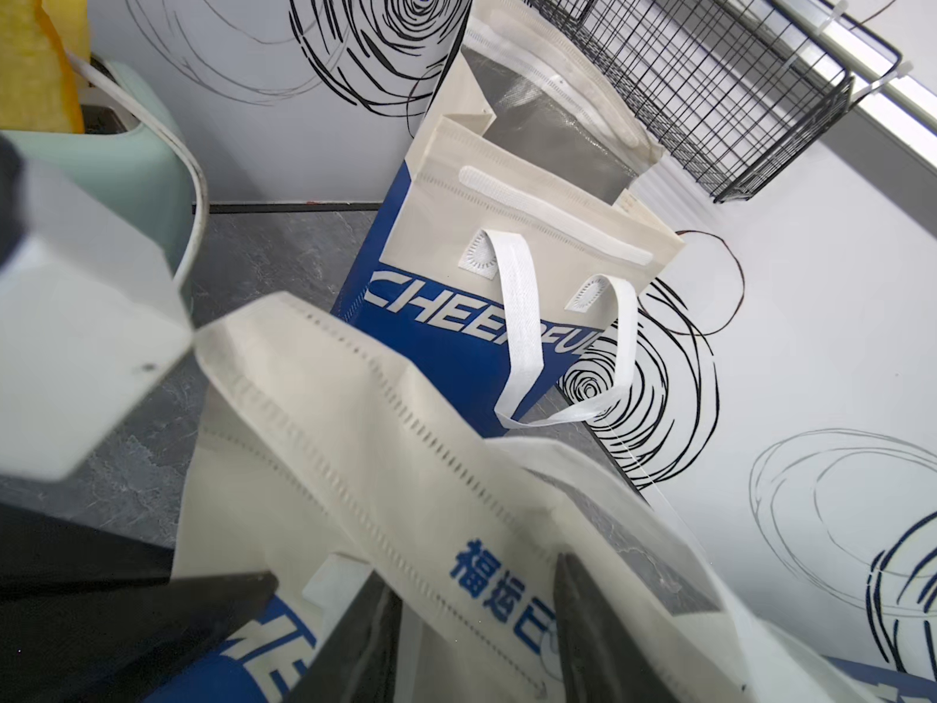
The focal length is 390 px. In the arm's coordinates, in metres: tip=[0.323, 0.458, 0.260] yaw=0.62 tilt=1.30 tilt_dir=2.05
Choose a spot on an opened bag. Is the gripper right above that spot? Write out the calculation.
Opened bag: pixel (536, 245)
Going straight down, the gripper lands at: (481, 574)
Gap right in the image ≈ 0.037 m
Gap up in the image ≈ 0.178 m
Image right, in the arm's axes = (cos(yaw), sin(yaw)) = (cos(0.62), sin(0.62)) = (0.814, 0.581)
Image up, in the arm's axes = (-sin(yaw), cos(yaw)) = (-0.581, 0.814)
Move = gap right * image right + gap up * image up = 0.037 * (0.814, 0.581) + 0.178 * (-0.581, 0.814) = (-0.073, 0.166) m
Target = tip + move = (0.323, 0.458) + (-0.073, 0.166) = (0.250, 0.624) m
Length of the move = sqrt((-0.073)^2 + 0.166^2) = 0.181 m
Lined up (within 0.02 m)? 0.181 >= 0.02, so no
